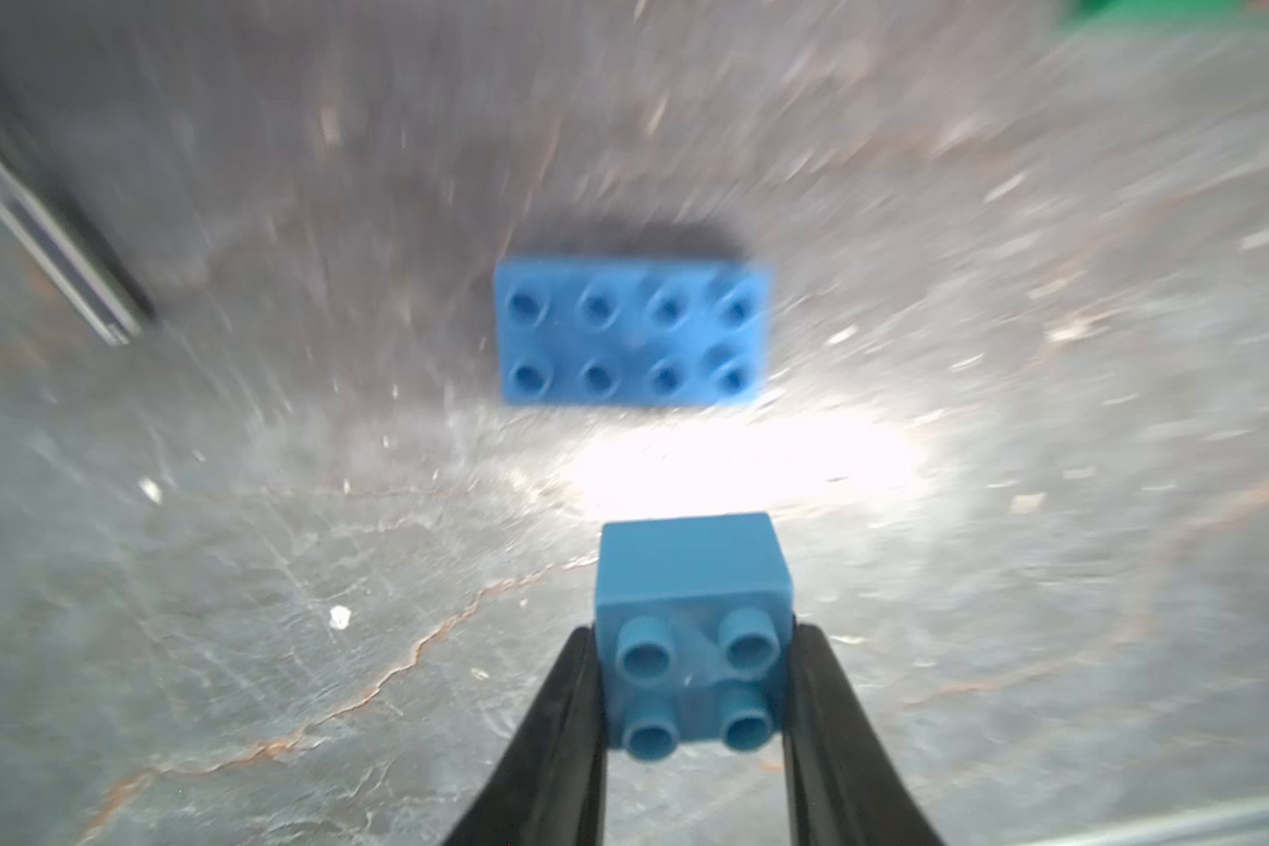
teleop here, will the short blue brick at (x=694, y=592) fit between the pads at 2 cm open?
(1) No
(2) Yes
(1) No
